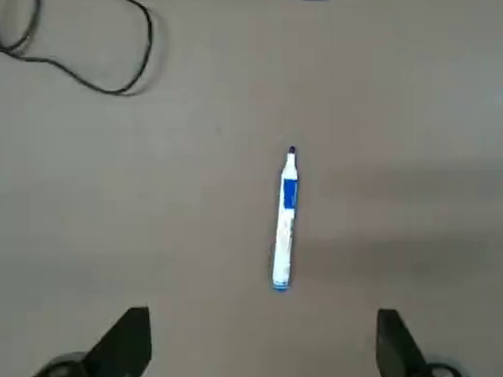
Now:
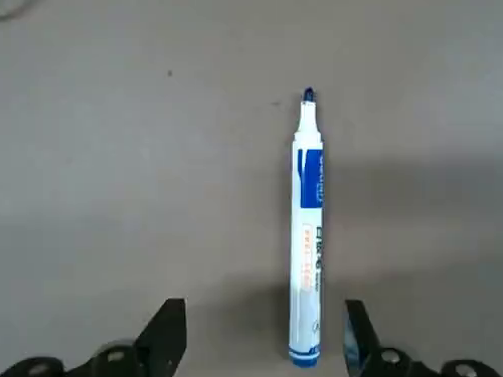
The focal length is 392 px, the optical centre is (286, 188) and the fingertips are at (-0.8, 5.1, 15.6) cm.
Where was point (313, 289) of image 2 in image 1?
[289, 247]
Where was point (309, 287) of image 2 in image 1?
[287, 246]
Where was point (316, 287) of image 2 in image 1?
[290, 246]
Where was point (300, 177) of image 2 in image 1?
[284, 192]
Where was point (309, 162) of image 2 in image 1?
[289, 185]
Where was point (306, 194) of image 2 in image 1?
[286, 201]
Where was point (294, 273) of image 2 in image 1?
[279, 239]
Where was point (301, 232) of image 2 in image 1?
[283, 220]
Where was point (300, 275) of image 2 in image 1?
[282, 240]
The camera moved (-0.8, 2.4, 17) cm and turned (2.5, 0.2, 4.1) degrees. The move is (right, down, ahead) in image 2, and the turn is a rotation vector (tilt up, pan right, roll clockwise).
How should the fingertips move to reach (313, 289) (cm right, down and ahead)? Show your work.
In image 1: (289, 247)
Lens distortion: small, but the parallax is too slight for a reliable depth
Depth by eye ≈ 18.7 cm
Right of the camera = (x - centre x) × depth / focal length = (313 - 286) × 18.7 / 392 = 1.3 cm
Down from the camera = (y - centre y) × depth / focal length = (289 - 188) × 18.7 / 392 = 4.8 cm
From the fingertips = (right, down, depth) - fingertips = (1.3, 4.8, 18.7) - (-0.8, 5.1, 15.6) = (2.1, -0.3, 3.1) cm
If I closed now, would that point be between the fingertips? no
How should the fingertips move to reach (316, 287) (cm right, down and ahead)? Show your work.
In image 1: (290, 246)
Lens distortion: small, but the parallax is too slight for a reliable depth
Depth by eye ≈ 18.8 cm
Right of the camera = (x - centre x) × depth / focal length = (316 - 286) × 18.8 / 392 = 1.4 cm
Down from the camera = (y - centre y) × depth / focal length = (287 - 188) × 18.8 / 392 = 4.7 cm
From the fingertips = (right, down, depth) - fingertips = (1.4, 4.7, 18.8) - (-0.8, 5.1, 15.6) = (2.2, -0.4, 3.2) cm
If I closed now, would that point be between the fingertips? no
